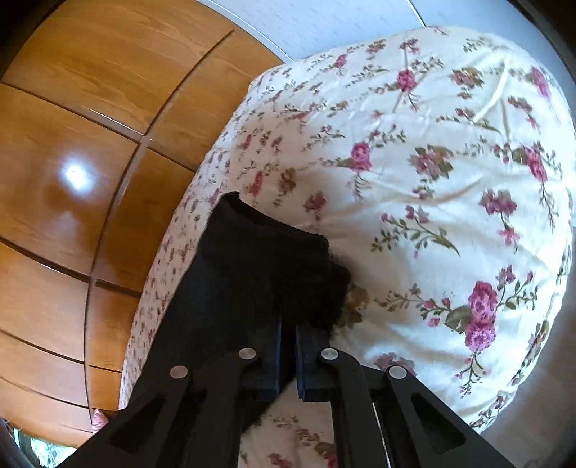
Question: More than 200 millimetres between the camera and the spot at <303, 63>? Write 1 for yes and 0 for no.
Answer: 1

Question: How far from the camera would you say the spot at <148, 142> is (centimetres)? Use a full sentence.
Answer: The camera is separated from the spot at <148, 142> by 37.8 centimetres.

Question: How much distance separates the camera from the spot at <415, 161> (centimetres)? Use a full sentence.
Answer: In this image, the depth of the spot at <415, 161> is roughly 11.0 centimetres.

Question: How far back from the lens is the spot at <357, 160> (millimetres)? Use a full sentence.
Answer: In camera coordinates, the spot at <357, 160> has a depth of 141 millimetres.

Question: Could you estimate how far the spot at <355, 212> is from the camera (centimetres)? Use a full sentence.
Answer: The range from the camera to the spot at <355, 212> is 12.9 centimetres.

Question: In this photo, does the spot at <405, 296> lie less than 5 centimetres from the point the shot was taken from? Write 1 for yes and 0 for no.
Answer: 0

